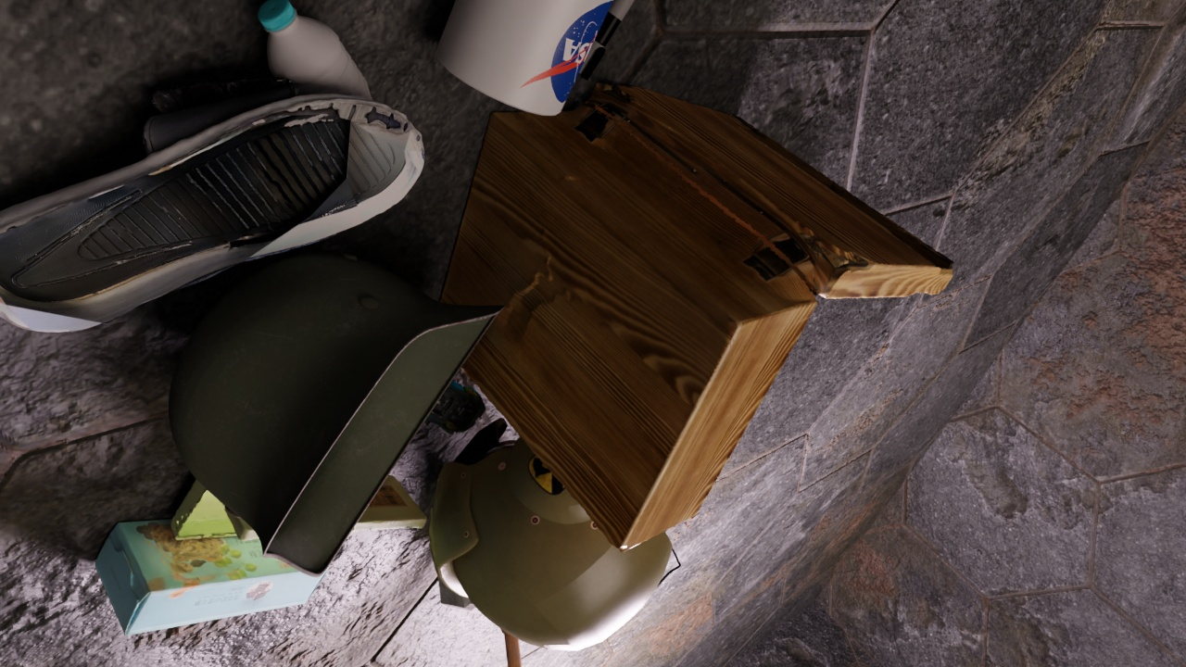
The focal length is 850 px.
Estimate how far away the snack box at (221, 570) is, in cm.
72.9
